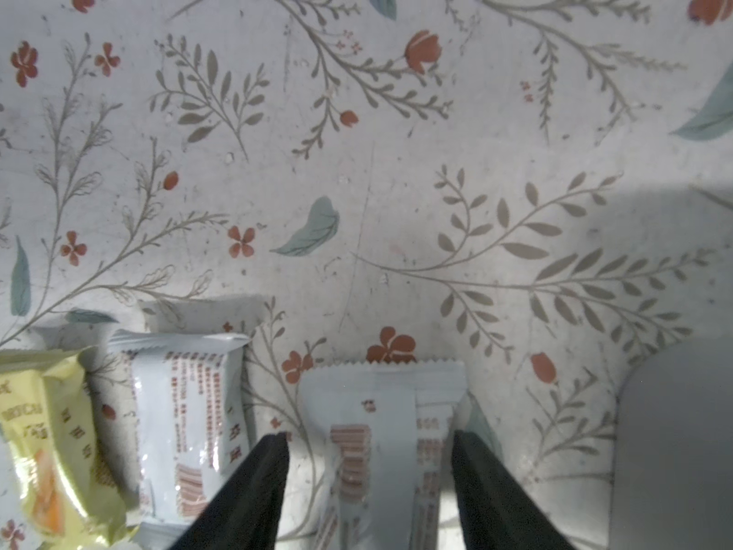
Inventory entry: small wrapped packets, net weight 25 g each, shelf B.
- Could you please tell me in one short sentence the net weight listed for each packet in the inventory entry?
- The listed net weight is 25 g each.
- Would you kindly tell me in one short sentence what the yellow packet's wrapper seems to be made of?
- It seems to be made of thin, shiny plastic film.
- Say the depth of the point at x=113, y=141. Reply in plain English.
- Judging by eye, the point at x=113, y=141 is 127 mm from the camera.
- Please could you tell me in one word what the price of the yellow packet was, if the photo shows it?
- Unknown
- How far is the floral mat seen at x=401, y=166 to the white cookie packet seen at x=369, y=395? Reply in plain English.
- Between the floral mat seen at x=401, y=166 and the white cookie packet seen at x=369, y=395, the distance is 71 mm.
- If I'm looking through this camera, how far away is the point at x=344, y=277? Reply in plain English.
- The range from the camera to the point at x=344, y=277 is 110 mm.
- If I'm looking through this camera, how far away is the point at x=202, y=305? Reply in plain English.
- From where the picture was taken, the point at x=202, y=305 is about 122 mm away.
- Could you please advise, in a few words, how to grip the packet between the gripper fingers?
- Gently, without crushing it
